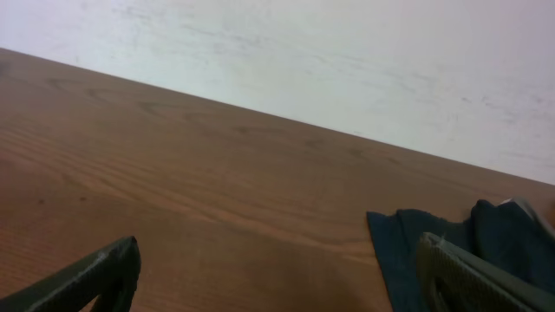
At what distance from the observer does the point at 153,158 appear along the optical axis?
40.6cm

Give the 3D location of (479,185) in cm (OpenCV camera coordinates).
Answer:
(39.2, 5.8, 53.5)

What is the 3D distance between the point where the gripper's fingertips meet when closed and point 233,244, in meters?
0.222

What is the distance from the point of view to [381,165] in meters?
0.522

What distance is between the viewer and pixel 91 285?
7.2cm

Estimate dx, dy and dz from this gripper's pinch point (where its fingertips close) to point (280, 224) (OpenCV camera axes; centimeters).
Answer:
(0.7, 5.1, 24.8)

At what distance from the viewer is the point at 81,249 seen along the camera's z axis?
0.264 metres

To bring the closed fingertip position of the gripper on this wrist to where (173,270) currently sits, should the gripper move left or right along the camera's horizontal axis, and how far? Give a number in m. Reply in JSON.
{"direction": "left", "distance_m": 0.096}

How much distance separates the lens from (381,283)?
0.297 metres

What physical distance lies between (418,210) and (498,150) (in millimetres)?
328

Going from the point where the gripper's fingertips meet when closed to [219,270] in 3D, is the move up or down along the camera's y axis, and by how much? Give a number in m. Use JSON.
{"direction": "down", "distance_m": 0.078}

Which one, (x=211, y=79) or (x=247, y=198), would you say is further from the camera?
(x=211, y=79)

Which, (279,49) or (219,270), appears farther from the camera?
(279,49)

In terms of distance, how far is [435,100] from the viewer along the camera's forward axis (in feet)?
1.823

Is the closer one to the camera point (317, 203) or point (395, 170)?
point (317, 203)

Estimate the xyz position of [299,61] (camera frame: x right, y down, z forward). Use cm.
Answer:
(4.9, -18.7, 56.0)

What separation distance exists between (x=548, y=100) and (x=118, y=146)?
2.491ft

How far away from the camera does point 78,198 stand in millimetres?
315

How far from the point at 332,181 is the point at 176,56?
42.0 cm

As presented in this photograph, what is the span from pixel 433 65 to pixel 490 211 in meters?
0.282

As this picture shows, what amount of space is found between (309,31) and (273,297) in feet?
1.514

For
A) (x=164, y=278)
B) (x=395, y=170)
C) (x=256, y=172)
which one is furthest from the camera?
(x=395, y=170)

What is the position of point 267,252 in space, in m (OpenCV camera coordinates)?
(-0.008, 0.106, 0.303)

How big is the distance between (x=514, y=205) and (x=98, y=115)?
66.9 centimetres

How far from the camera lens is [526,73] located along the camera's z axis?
20.07 inches

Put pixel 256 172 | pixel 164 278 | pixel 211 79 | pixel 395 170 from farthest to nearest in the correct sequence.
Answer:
pixel 211 79
pixel 395 170
pixel 256 172
pixel 164 278

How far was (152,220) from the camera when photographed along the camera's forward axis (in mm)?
309
